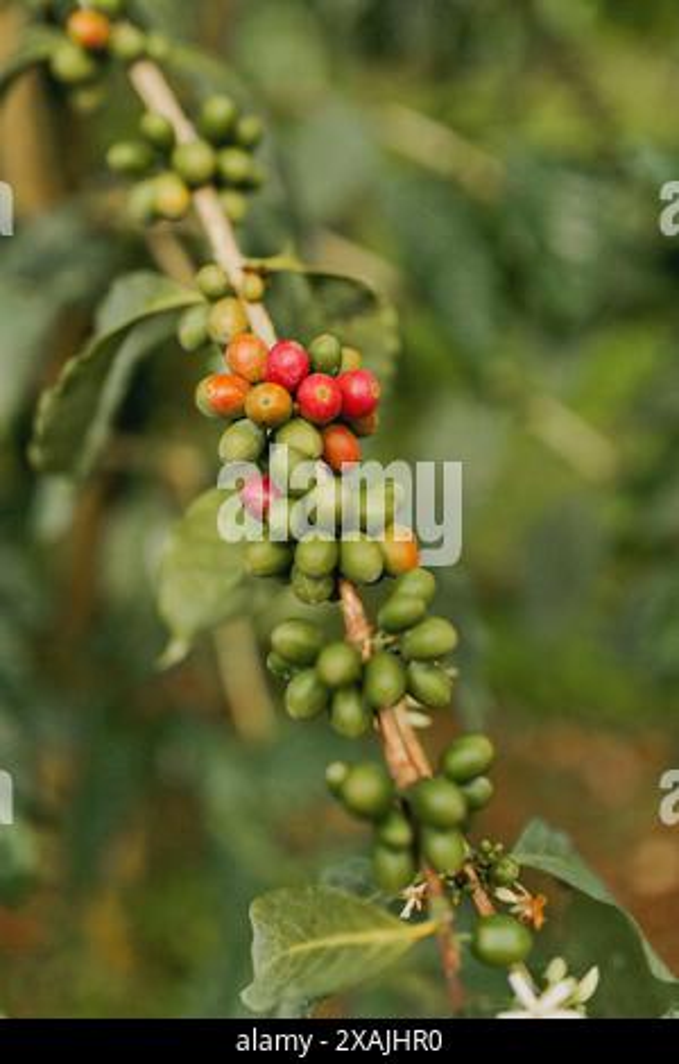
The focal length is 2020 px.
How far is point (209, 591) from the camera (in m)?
0.623
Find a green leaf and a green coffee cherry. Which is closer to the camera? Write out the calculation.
Green leaf: at (105, 372), depth ≈ 61.3 cm
Green coffee cherry: at (501, 940), depth ≈ 47.6 cm
Compare the depths: 47.6 < 61.3
Answer: green coffee cherry
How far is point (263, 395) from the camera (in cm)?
50.9
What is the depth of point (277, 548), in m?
0.518
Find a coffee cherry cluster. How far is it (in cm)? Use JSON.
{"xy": [417, 811], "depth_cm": 48.0}
